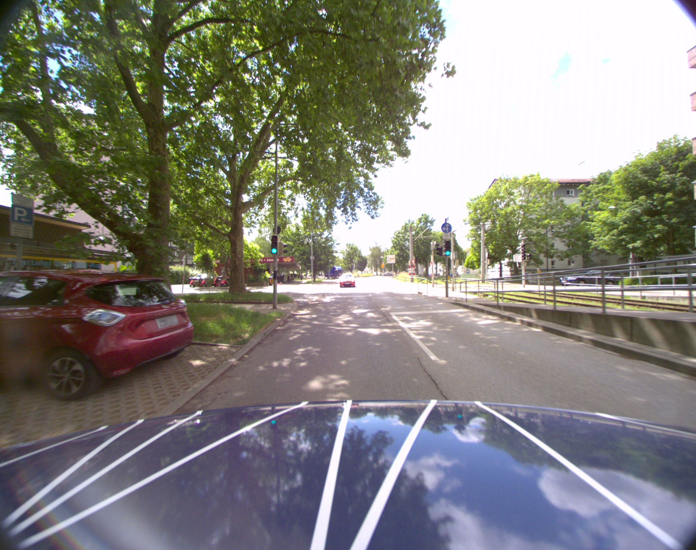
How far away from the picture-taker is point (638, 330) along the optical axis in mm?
4136

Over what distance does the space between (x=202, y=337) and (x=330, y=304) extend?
26.6ft

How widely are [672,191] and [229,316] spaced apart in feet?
93.6

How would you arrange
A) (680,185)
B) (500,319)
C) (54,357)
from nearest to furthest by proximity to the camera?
(54,357)
(500,319)
(680,185)

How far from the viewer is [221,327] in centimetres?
646

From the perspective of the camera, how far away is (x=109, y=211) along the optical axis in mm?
5535

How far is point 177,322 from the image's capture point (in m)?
4.10

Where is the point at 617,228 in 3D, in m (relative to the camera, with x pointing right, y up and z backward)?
(21.09, 3.64, -19.35)

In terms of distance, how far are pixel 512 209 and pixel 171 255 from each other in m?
32.5

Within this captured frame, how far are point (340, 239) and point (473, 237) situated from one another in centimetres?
2111

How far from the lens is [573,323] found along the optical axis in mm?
5417

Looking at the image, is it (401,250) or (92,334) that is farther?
(401,250)

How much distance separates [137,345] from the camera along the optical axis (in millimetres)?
3352

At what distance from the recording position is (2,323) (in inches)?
118

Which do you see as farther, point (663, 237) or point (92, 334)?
point (663, 237)

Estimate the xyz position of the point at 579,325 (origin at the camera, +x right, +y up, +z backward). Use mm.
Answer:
(4899, -1065, -5224)

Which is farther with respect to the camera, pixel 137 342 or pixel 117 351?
pixel 137 342

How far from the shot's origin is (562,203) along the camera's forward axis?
1271 inches

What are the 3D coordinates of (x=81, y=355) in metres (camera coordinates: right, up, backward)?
(-3.10, -0.94, -2.92)

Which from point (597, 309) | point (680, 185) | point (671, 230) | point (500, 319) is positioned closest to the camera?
point (500, 319)

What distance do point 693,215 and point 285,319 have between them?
26.8 m

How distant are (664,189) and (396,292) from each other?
20038mm

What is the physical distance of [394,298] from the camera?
15.5m
